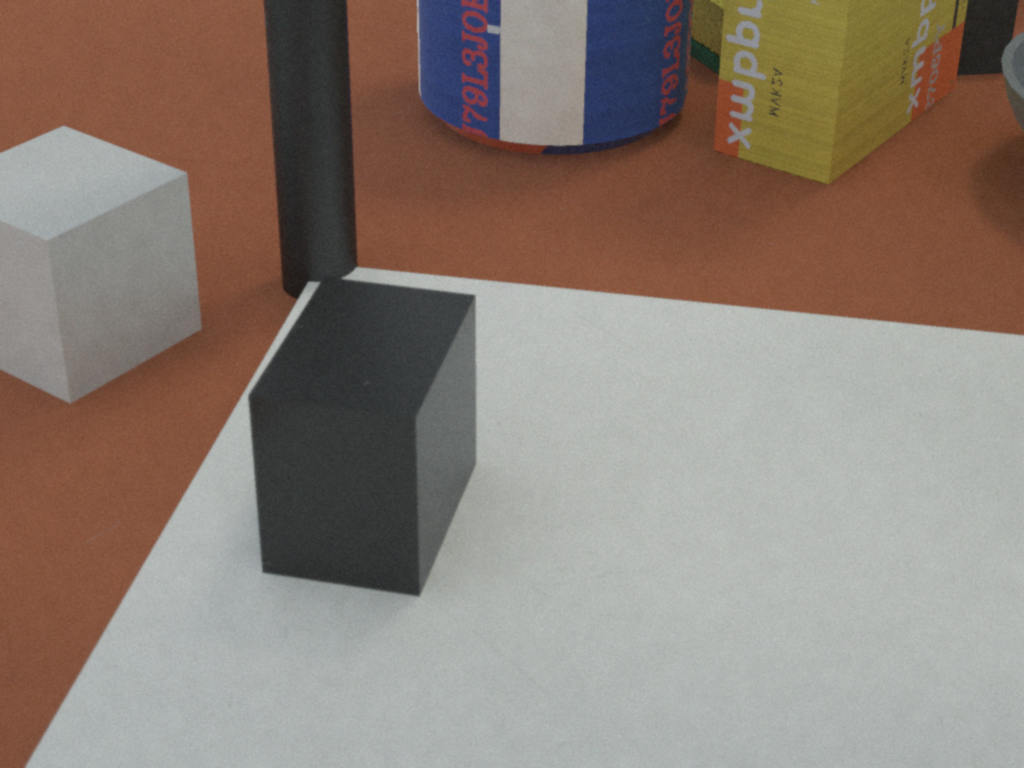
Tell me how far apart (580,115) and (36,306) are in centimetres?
18.9

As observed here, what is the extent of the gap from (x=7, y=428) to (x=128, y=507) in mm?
47

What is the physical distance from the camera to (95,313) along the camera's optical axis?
0.449 meters

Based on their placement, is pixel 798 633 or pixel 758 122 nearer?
pixel 798 633

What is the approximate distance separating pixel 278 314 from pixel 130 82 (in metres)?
0.166

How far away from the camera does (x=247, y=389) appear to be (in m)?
0.447

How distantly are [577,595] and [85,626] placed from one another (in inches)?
4.00

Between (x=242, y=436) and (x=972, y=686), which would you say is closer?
(x=972, y=686)

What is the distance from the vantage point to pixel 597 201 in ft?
1.793

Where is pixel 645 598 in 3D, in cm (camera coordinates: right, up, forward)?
(2.7, -4.4, 38.1)

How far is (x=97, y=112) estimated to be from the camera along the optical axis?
597 mm

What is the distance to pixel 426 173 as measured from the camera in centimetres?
56.1

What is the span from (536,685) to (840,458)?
105 mm

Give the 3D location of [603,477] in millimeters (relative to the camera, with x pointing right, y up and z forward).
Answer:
(21, -21, 417)

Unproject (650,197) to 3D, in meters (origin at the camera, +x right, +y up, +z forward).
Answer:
(0.041, 0.055, 0.549)

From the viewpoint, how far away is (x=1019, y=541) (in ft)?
1.308

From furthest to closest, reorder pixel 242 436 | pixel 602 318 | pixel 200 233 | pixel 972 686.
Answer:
pixel 200 233 > pixel 602 318 > pixel 242 436 > pixel 972 686

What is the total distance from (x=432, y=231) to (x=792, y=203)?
0.352ft

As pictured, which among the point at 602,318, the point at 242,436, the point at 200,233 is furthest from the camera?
the point at 200,233

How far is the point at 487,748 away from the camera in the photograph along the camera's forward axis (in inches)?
13.53

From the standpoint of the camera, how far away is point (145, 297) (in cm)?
46.1

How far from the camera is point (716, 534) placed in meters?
0.400
